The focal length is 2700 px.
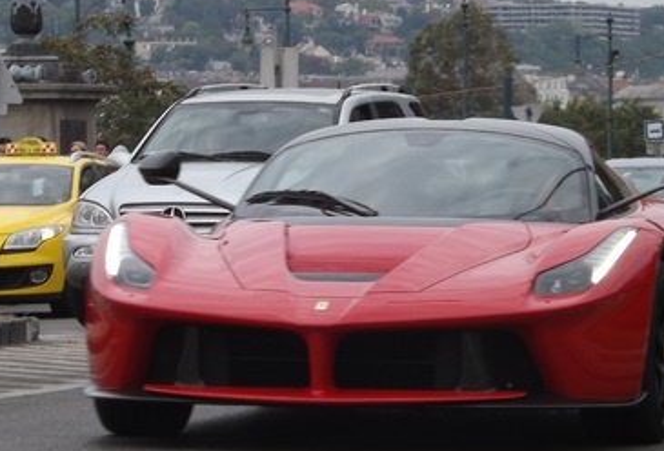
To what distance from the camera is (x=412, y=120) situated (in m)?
11.4

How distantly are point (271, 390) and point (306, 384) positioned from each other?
0.13 m

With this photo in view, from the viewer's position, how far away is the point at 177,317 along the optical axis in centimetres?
950

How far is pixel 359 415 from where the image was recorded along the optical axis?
1109 cm

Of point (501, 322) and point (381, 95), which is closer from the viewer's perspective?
point (501, 322)

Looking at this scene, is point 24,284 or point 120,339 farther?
point 24,284

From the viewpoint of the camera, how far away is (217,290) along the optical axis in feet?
31.1

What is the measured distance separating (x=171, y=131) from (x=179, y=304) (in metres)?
12.8

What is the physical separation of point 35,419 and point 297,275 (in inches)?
84.9

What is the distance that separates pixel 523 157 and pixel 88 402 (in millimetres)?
2572

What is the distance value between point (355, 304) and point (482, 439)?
114cm

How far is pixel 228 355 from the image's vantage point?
948 cm

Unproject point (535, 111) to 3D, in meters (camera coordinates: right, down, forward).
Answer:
(4.25, -2.37, 56.19)

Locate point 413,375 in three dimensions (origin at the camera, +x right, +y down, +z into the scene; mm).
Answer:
(284, 520, 9340)

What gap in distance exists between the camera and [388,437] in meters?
10.1

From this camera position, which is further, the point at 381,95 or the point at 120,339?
the point at 381,95

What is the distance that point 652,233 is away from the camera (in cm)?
996

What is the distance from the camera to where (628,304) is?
9559mm

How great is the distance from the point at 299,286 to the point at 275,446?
0.69 m

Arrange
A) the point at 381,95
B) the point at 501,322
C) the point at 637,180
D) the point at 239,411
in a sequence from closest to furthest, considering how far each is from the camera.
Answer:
the point at 501,322 → the point at 239,411 → the point at 381,95 → the point at 637,180

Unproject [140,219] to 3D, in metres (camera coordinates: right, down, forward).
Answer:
(-0.73, -0.02, 10.32)

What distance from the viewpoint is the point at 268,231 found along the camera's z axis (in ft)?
32.7

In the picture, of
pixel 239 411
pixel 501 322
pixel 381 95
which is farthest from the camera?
pixel 381 95
